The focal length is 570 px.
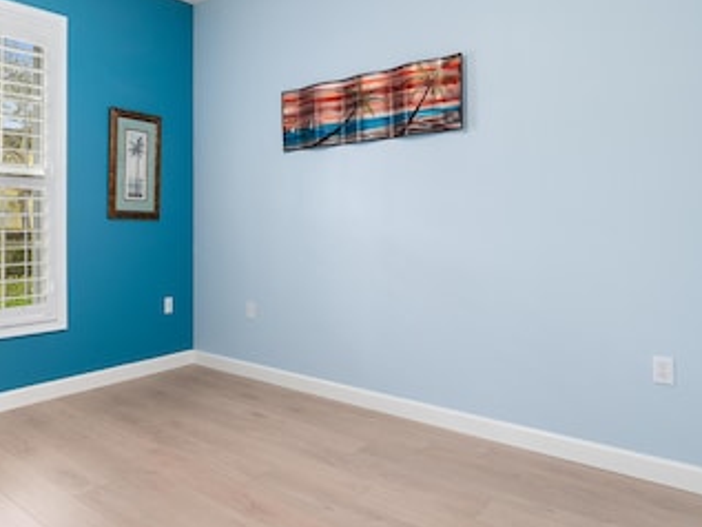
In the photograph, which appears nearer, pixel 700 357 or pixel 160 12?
pixel 700 357

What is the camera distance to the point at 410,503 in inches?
92.1

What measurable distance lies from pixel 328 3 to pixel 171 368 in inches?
105

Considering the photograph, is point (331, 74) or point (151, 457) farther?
point (331, 74)

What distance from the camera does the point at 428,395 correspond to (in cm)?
324

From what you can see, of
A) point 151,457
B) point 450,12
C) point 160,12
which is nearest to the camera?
point 151,457

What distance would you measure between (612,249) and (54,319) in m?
2.88

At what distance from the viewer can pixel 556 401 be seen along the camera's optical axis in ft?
9.58

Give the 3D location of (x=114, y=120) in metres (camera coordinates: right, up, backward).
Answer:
(-1.55, 0.94, -3.43)

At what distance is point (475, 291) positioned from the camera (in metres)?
3.07

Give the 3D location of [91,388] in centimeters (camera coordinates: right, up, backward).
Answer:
(-164, -80, -338)

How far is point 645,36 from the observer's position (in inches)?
103

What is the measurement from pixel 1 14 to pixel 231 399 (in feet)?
8.53

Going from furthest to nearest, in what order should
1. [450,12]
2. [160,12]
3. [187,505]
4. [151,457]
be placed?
[160,12] > [450,12] > [151,457] > [187,505]

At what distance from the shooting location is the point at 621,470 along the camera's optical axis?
2802 mm

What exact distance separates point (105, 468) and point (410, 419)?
1632 millimetres

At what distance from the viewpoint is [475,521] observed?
2.25 metres

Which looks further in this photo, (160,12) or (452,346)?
(160,12)

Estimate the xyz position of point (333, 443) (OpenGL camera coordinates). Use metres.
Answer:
(-0.12, -0.85, -2.86)

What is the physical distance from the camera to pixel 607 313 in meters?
2.79

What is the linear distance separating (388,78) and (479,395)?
1.71 meters

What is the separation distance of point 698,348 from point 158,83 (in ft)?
10.8

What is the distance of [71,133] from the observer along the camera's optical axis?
10.4 ft
